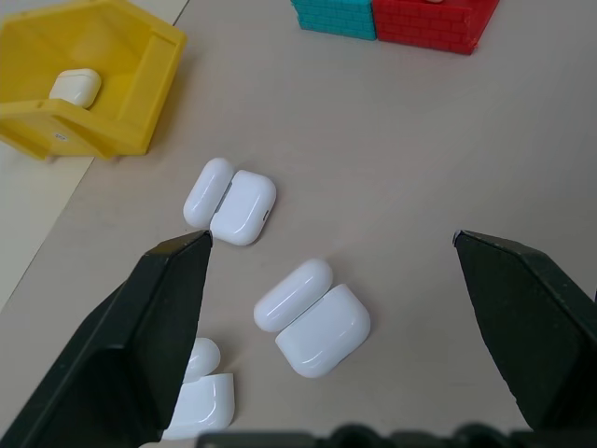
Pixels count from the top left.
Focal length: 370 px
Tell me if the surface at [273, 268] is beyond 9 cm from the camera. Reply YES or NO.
YES.

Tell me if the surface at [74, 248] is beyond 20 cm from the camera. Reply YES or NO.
YES.

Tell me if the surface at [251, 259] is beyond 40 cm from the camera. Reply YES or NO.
NO.

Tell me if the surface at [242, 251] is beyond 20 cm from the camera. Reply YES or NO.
YES.

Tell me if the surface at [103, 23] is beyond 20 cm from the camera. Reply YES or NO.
YES.

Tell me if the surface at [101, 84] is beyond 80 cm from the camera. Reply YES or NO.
NO.

